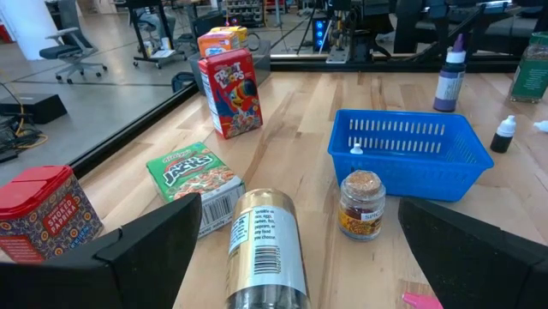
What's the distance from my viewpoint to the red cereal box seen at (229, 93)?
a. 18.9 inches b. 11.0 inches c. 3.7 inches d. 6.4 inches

a

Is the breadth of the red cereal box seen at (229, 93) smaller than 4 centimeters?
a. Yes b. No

b

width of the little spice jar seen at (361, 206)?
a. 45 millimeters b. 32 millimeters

a

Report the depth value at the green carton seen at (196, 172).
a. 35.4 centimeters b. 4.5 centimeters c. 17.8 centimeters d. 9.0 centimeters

a

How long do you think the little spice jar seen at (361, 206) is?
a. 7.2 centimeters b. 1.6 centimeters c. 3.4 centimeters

a

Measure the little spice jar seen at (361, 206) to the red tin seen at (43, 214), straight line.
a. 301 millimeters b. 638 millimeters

a

